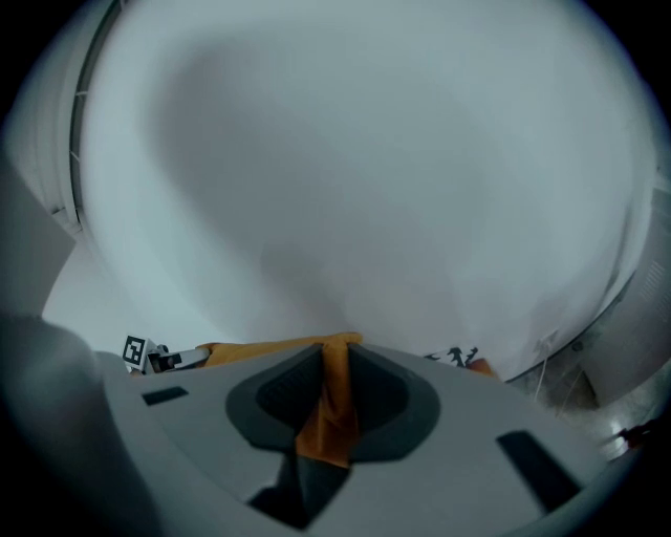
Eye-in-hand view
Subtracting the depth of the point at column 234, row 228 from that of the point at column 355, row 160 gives -7.0 cm.
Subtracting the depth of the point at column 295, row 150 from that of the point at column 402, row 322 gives 10.0 cm.
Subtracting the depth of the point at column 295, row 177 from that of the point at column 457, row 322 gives 6.7 cm.
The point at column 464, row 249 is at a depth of 18.0 cm.
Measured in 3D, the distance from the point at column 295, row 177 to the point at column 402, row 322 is 27.9 cm.
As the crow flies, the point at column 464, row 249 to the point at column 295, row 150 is 25.1 cm.
